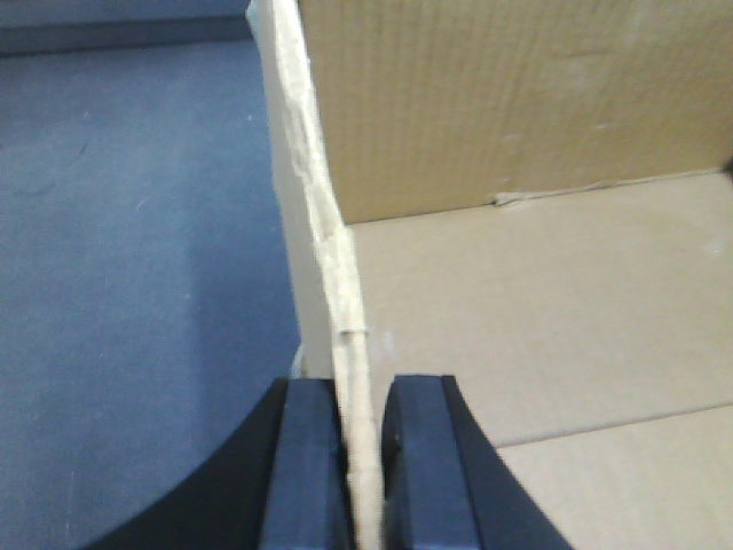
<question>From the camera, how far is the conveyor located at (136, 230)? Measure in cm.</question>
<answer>approximately 63.9 centimetres</answer>
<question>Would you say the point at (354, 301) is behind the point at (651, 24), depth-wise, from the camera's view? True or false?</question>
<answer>false</answer>
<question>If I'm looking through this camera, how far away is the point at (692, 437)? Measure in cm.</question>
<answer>approximately 28.6 centimetres</answer>
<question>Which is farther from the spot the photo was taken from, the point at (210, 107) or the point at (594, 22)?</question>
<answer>the point at (210, 107)</answer>
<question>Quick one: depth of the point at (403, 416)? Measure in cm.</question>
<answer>approximately 8.8 centimetres</answer>
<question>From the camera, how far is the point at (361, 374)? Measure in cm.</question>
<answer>approximately 9.5 centimetres</answer>
